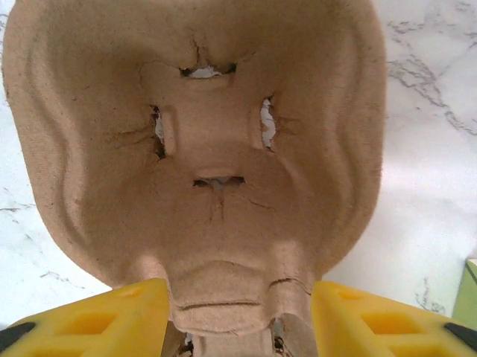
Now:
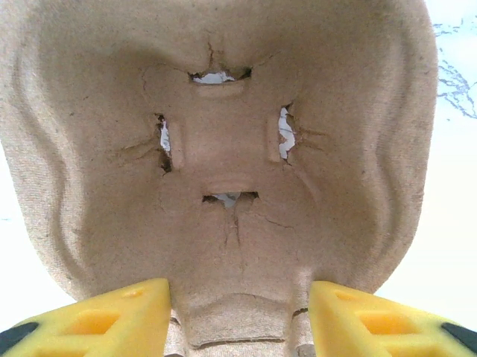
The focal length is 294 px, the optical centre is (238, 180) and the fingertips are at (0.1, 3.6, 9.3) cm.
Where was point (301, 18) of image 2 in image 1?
[273, 18]
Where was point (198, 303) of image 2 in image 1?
[182, 269]
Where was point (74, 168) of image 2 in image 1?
[76, 145]
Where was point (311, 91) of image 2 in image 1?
[287, 83]
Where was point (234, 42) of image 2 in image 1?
[216, 39]
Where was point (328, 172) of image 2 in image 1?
[301, 155]
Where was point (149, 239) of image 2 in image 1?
[143, 216]
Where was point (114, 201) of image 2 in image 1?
[111, 179]
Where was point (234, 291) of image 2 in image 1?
[214, 258]
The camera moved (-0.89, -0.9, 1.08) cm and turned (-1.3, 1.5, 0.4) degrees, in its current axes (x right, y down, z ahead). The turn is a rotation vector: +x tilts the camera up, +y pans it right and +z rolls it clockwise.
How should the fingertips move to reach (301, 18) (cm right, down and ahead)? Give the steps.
Match in image 1: (273, 18)
Lens distortion: small
Corrected for the turn = (273, 18) rotated by (1.3, -1.5, -0.4) degrees = (264, 9)
Disparity in x = 264 − 301 = -37 px
Pixels from centre = 264 − 238 = 26 px
Depth = (focal length × move right − pixels from centre × move ahead) / disparity = (294 × (-0.89) − 26 × 1.08) / (-37) = (-261.66 − 28.08) / (-37) = -289.74 / (-37) = 7.8 cm
Right of the camera = (x − centre x) × depth / focal length = (301 − 238) × 7.8 / 294 = 1.7 cm
Down from the camera = (y − centre y) × depth / focal length = (18 − 180) × 7.8 / 294 = -4.3 cm
Offset = (right, down, depth) − fingertips = (1.7, -4.3, 7.8) − (0.1, 3.6, 9.3) = (1.6, -7.9, -1.5) cm
Would the fingertips close on that exact spot? no
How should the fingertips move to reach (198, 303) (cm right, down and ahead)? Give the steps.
Match in image 1: (182, 269)
Lens distortion: small
Corrected for the turn = (182, 269) rotated by (1.3, -1.5, -0.4) degrees = (175, 263)
Disparity in y = 263 − 303 = -40 px
Pixels from centre = 263 − 180 = 83 px
Depth = (focal length × move down − pixels from centre × move ahead) / disparity = (294 × (-0.9) − 83 × 1.08) / (-40) = (-264.6 − 89.64) / (-40) = -354.24 / (-40) = 8.9 cm
Right of the camera = (x − centre x) × depth / focal length = (198 − 238) × 8.9 / 294 = -1.2 cm
Down from the camera = (y − centre y) × depth / focal length = (303 − 180) × 8.9 / 294 = 3.7 cm
Offset = (right, down, depth) − fingertips = (-1.2, 3.7, 8.9) − (0.1, 3.6, 9.3) = (-1.3, 0.1, -0.4) cm
Would the fingertips close on that exact spot? yes
